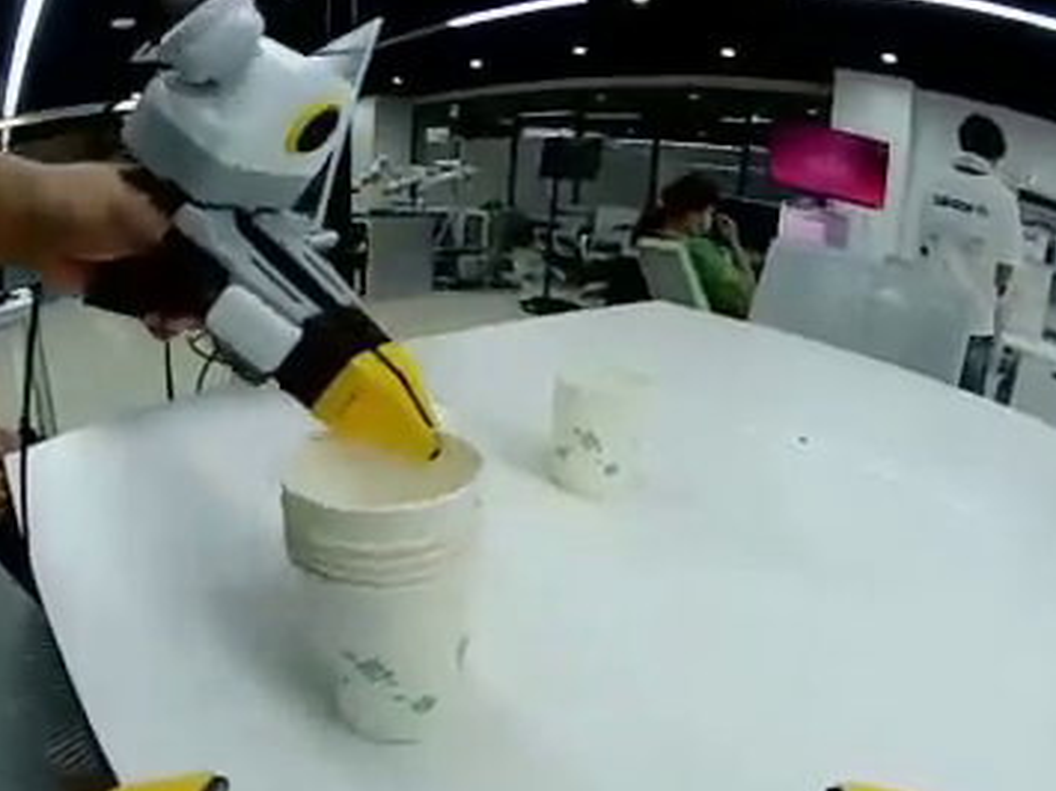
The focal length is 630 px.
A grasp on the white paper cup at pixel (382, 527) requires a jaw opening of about 6 cm.
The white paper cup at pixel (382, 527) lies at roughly 19 cm from the camera.
